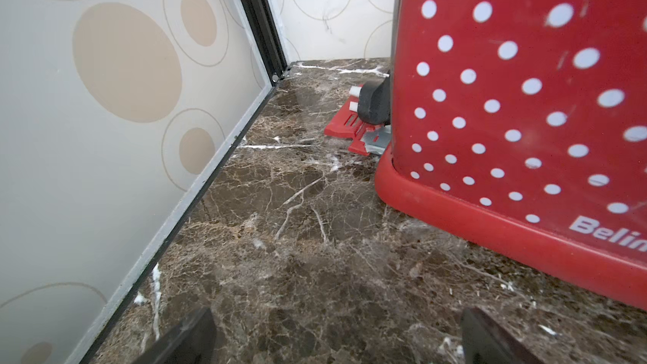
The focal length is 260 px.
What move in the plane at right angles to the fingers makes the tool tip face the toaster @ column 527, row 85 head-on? 7.8 cm to the right, 7.1 cm up
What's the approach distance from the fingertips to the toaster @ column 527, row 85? 4.6 cm
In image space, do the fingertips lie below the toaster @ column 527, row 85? yes
